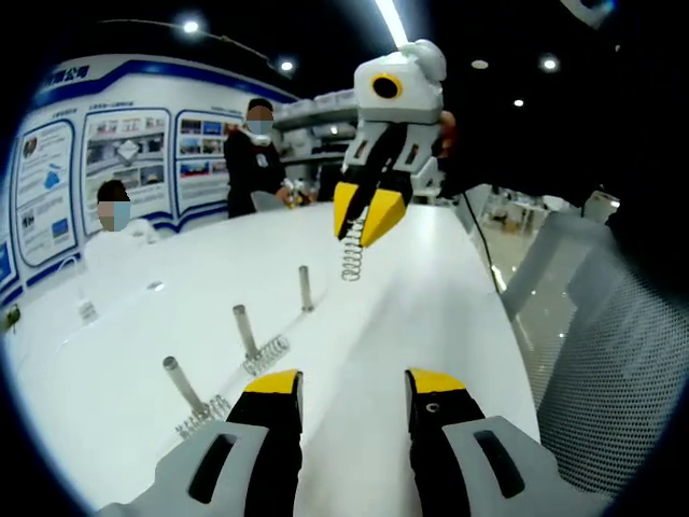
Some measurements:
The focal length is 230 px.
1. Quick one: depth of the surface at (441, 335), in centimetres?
Its depth is about 22.8cm.
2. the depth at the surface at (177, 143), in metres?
Its depth is about 1.452m.
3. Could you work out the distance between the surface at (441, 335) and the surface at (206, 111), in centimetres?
Roughly 267.4cm.
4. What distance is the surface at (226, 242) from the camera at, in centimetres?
62.5cm or so.
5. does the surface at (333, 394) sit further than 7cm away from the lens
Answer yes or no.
yes
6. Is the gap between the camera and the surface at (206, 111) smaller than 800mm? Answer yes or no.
no
